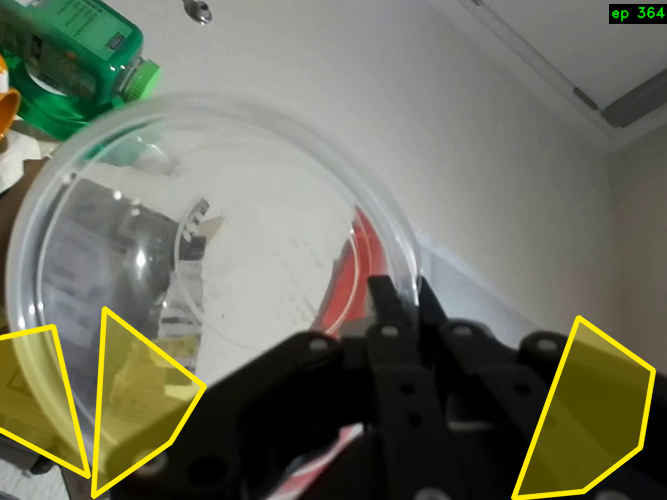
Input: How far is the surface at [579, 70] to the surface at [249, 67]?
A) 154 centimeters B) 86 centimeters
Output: A) 154 centimeters
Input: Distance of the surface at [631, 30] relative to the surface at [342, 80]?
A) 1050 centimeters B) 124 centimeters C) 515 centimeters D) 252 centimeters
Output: B) 124 centimeters
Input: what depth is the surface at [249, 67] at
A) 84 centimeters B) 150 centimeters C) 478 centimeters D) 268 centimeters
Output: B) 150 centimeters
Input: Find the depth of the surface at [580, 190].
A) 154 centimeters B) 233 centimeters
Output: B) 233 centimeters
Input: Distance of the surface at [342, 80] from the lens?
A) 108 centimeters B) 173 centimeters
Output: B) 173 centimeters
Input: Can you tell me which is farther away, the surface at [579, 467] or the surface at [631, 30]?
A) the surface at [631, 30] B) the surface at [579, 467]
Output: A) the surface at [631, 30]
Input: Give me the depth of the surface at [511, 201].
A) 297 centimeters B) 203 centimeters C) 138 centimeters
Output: B) 203 centimeters
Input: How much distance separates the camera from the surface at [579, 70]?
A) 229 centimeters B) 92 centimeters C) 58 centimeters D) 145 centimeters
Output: A) 229 centimeters
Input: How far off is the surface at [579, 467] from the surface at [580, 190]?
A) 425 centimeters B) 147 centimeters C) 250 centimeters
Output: C) 250 centimeters
